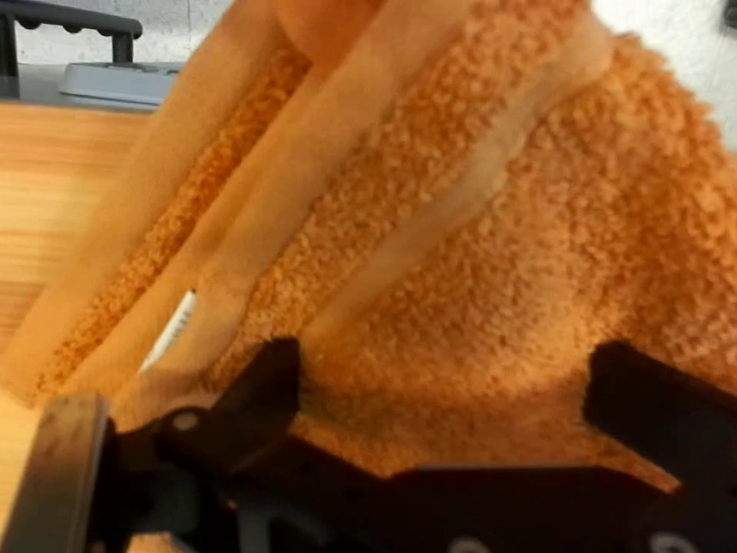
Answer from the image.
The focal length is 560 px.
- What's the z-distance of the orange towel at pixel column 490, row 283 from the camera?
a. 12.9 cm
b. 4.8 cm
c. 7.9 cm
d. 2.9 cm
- a
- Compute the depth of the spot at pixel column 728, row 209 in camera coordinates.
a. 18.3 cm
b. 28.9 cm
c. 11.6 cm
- c
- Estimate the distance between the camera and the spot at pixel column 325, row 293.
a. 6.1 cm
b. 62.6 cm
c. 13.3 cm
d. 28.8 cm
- c
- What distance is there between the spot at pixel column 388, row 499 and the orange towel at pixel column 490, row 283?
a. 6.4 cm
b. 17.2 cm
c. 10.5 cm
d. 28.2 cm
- a
